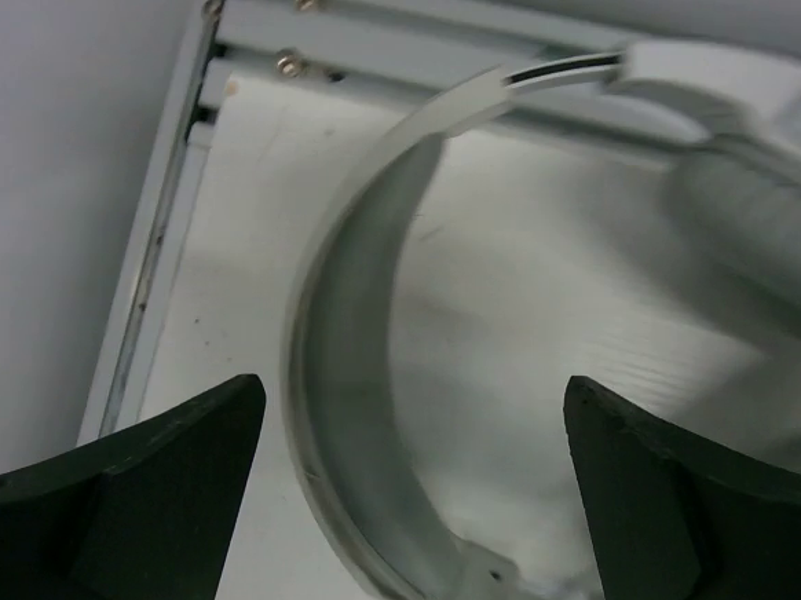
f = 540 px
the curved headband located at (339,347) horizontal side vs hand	left
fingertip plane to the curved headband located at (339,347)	3.7cm
